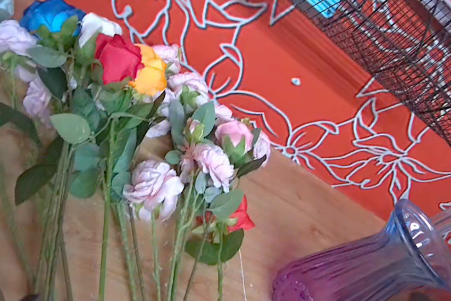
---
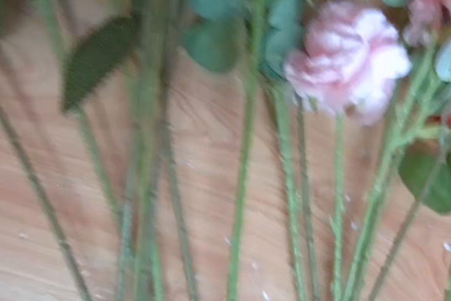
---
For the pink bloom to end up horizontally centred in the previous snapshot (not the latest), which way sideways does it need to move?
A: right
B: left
A

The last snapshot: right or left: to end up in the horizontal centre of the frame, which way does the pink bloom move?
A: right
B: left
B

